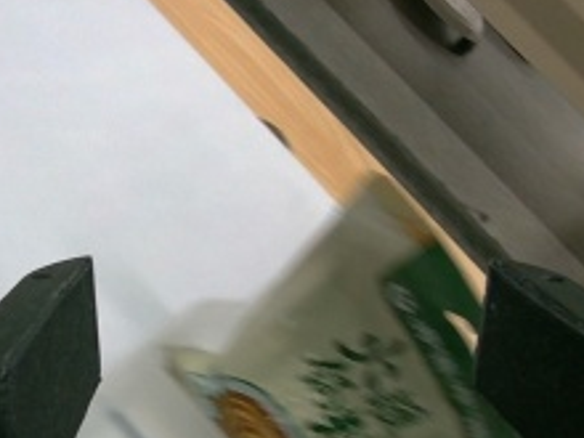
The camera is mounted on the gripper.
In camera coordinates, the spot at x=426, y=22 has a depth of 183.3 cm.
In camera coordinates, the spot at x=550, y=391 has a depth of 8.5 cm.
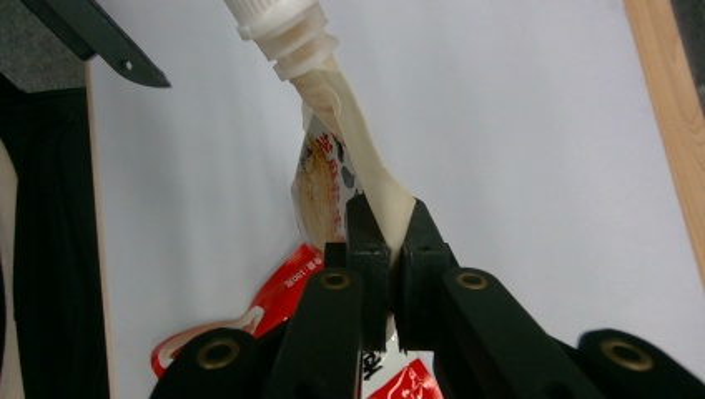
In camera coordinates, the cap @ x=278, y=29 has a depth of 8.0 cm.
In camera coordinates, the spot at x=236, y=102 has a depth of 28.9 cm.
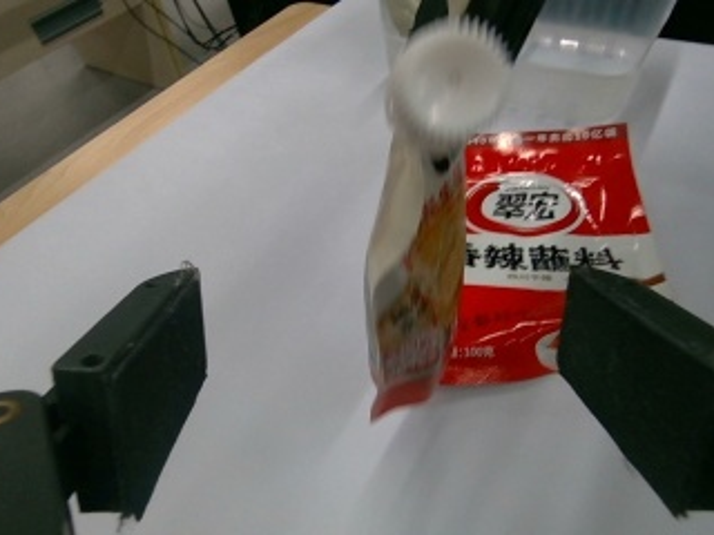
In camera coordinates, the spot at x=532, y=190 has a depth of 36.1 cm.
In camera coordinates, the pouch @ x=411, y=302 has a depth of 15.5 cm.
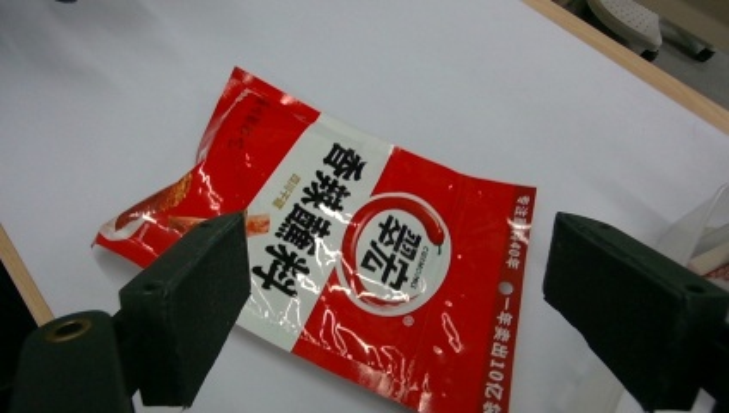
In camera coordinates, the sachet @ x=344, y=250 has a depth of 21.3 cm.
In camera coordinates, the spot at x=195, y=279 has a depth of 7.0 cm.
